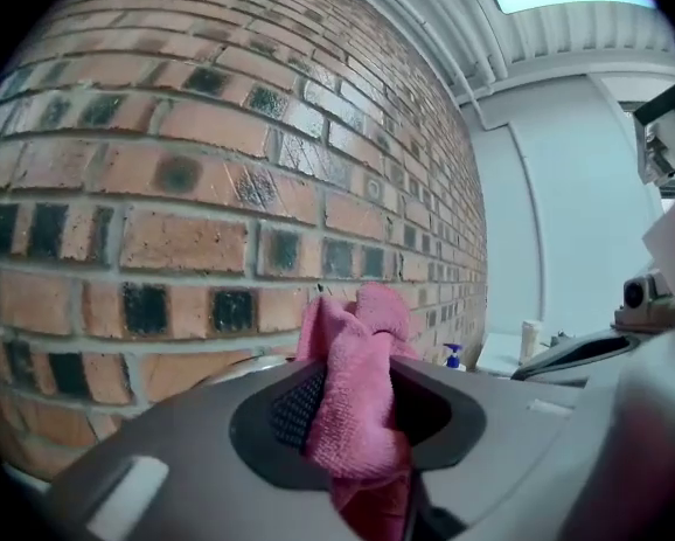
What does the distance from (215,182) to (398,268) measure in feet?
0.96

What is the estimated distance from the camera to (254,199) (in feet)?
0.53

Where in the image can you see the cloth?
(355,386)

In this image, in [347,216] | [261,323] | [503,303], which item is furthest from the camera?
[503,303]

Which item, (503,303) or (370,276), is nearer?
(370,276)

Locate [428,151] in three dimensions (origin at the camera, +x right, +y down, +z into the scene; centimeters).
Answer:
(25.7, -34.9, 41.8)

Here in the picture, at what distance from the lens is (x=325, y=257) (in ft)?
0.70

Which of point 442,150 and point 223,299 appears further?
point 442,150

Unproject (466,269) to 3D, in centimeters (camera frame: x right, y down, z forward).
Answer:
(52.4, -0.7, 61.4)

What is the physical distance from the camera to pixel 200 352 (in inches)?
5.11

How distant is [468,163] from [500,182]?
1.301 feet

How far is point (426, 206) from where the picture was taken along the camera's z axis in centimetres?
38.7

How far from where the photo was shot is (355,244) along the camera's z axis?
243 millimetres

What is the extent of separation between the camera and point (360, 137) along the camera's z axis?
250mm

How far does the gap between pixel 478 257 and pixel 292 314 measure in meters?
0.98

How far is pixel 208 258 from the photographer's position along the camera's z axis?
0.453 feet

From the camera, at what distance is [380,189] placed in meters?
0.28

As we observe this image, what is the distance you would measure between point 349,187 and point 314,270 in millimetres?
130
